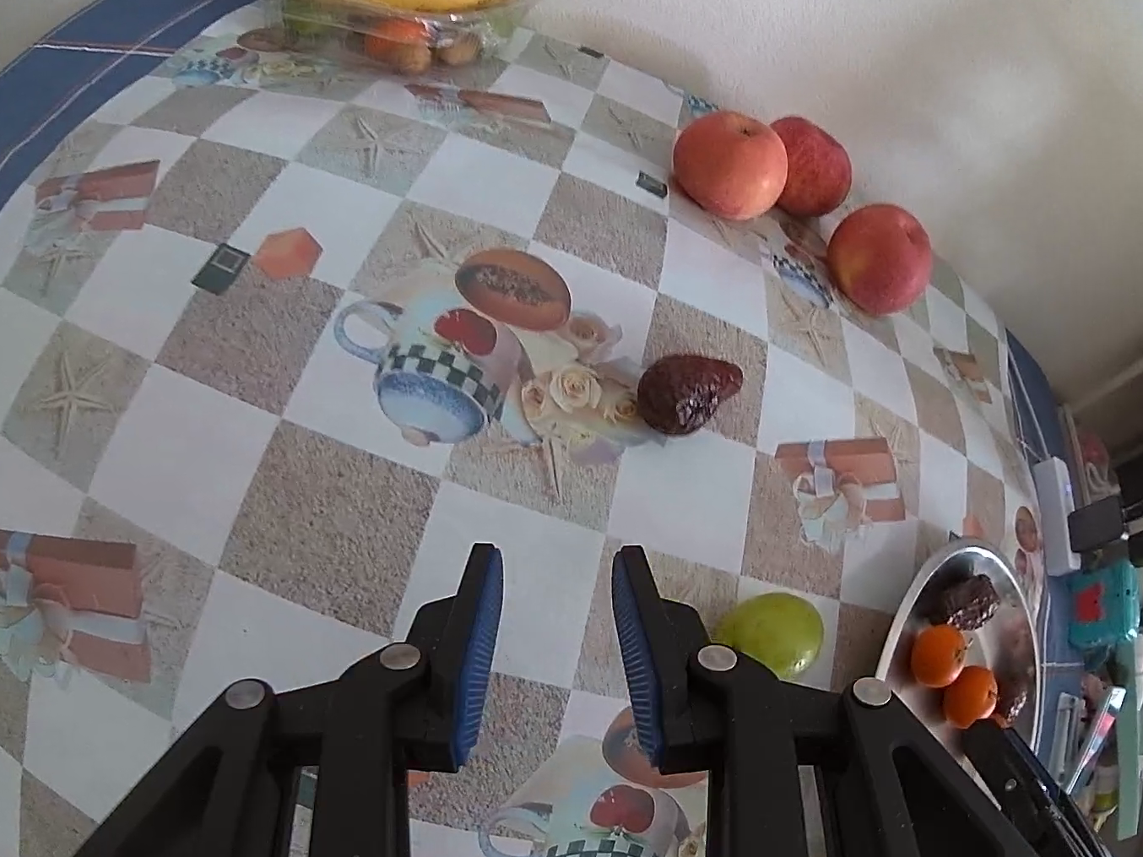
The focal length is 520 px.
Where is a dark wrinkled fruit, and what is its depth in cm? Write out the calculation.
Pixel: (680, 389)
Opposite edges: (659, 360), (712, 415)
Apparent span = sqrt((712 - 659)^2 + (415 - 360)^2) = 76 px
True span ≈ 3.2 cm
Distance = focal length * true span / apparent span = 520 * 3.2 / 76 = 21.9 cm
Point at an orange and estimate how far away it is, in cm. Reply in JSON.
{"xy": [939, 648], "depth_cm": 20.2}
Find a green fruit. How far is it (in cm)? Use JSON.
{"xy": [779, 630], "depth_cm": 17.2}
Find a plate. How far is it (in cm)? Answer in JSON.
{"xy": [966, 561], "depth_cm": 22.8}
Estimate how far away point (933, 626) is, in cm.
22.9
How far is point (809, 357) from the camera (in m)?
0.268
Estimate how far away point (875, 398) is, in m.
0.276
